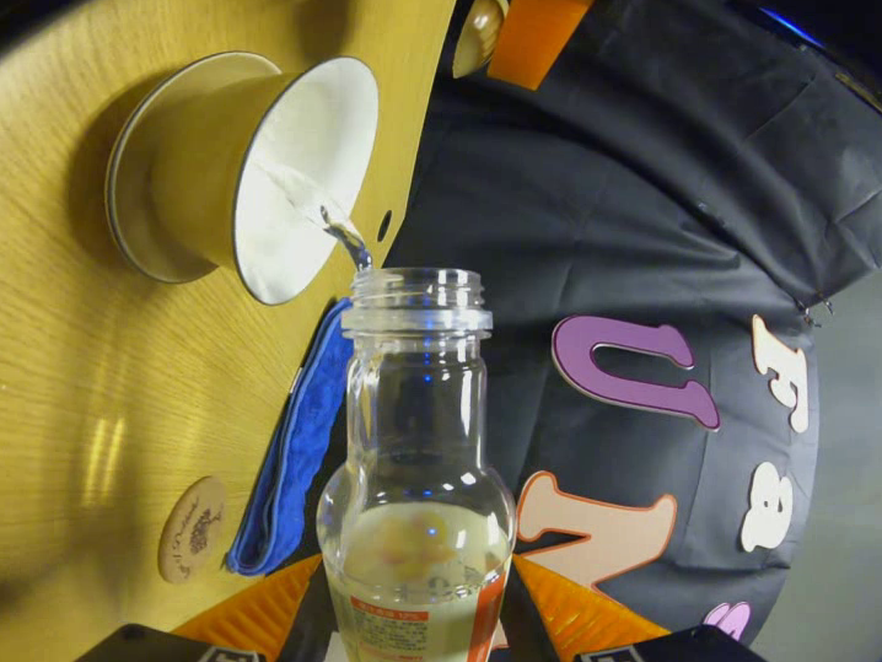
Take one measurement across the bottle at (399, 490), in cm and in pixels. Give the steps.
Real span: about 5.0 cm
Edge pixels: (323, 490), (506, 490)
Span in the image = 506 - 323 = 183 px
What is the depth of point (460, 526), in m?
0.092
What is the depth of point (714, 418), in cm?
67.7
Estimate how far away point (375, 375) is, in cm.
9.3
